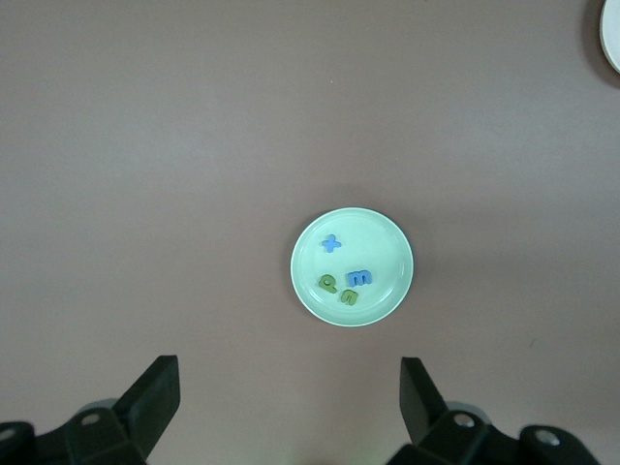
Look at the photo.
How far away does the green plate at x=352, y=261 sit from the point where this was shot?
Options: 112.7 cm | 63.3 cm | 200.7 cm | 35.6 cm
63.3 cm
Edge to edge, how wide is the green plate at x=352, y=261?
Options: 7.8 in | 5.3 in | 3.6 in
7.8 in
